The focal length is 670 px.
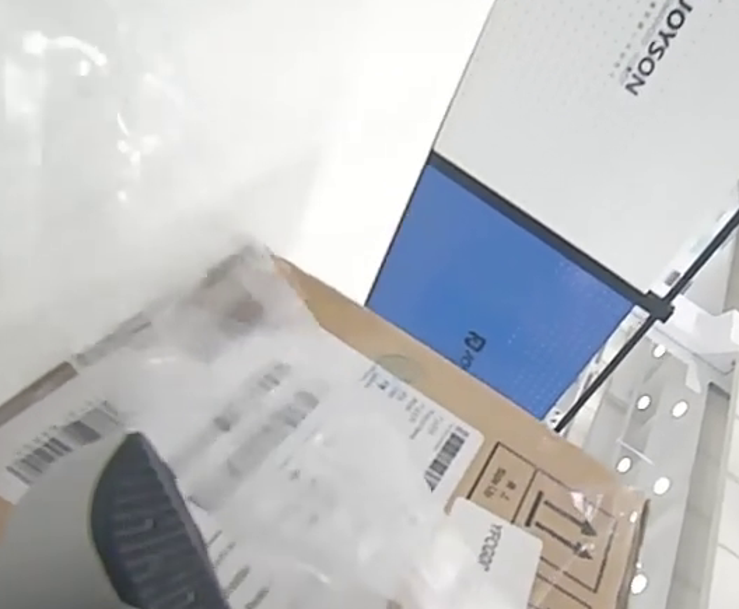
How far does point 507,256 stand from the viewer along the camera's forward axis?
8.418 feet

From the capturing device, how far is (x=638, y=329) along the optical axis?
2.48 metres

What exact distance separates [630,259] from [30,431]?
7.834 ft

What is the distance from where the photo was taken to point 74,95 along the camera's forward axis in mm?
143

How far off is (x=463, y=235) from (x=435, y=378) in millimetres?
2440

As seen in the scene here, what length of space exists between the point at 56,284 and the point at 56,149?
0.04m

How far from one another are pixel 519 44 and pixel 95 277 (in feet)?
7.48

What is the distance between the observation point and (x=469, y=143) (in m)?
2.46

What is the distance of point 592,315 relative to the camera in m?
2.49

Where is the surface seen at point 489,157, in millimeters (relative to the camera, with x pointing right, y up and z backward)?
(419, 506, -2443)

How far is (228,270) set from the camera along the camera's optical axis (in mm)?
234

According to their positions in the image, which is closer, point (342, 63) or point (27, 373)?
point (27, 373)

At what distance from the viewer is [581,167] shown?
229.6 cm

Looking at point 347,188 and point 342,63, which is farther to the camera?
point 347,188

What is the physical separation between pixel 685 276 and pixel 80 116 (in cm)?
242.6

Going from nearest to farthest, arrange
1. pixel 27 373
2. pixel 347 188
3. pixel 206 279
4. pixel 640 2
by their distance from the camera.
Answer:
pixel 27 373 → pixel 206 279 → pixel 347 188 → pixel 640 2

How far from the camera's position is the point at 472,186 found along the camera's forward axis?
2525 millimetres

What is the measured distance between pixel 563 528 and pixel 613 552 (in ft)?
0.06

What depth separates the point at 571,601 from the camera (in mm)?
172

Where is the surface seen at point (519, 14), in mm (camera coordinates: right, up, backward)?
(464, 879, -2209)

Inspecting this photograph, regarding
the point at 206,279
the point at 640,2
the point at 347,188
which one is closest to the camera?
the point at 206,279

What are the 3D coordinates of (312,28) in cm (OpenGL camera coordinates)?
(-1.4, 7.5, -20.8)
